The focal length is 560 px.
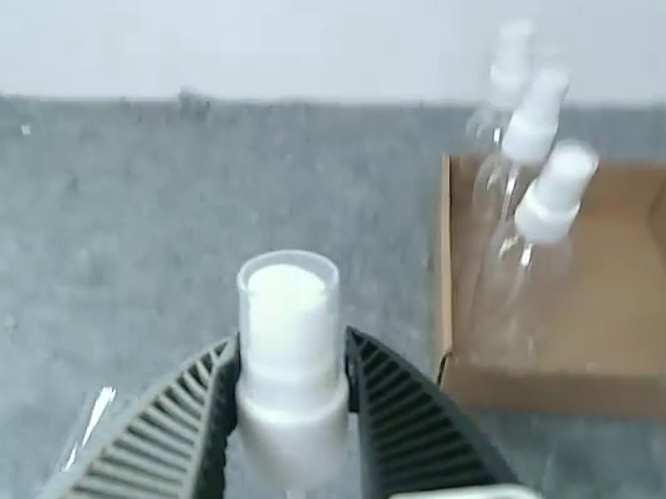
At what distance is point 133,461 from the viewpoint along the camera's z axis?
0.09 meters

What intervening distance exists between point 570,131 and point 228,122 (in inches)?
12.37

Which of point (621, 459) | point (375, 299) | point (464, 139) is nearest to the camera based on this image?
point (621, 459)

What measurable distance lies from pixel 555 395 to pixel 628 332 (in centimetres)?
8.0

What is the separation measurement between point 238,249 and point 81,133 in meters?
0.24

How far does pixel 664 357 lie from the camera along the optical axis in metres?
0.34

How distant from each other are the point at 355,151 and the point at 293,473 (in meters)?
0.41

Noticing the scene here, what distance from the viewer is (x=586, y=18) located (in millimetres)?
485

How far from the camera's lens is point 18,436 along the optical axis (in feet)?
1.07

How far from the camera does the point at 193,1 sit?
20.11 inches

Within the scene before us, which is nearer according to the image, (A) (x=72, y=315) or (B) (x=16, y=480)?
(B) (x=16, y=480)

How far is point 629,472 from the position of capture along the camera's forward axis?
29.9cm

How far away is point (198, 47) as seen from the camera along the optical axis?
0.54 meters

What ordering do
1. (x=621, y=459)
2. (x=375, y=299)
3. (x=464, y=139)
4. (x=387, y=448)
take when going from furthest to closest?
(x=464, y=139)
(x=375, y=299)
(x=621, y=459)
(x=387, y=448)

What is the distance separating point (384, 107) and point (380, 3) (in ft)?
0.30

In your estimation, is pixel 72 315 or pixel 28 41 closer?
pixel 72 315

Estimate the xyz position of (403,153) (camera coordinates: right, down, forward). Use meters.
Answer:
(0.062, -0.084, 0.495)

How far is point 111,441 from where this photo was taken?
0.09 m

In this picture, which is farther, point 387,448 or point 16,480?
point 16,480

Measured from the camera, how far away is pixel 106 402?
340 millimetres

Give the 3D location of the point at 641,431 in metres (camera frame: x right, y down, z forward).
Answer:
(0.171, 0.101, 0.315)

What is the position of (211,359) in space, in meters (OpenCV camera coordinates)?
(-0.026, 0.023, 0.118)
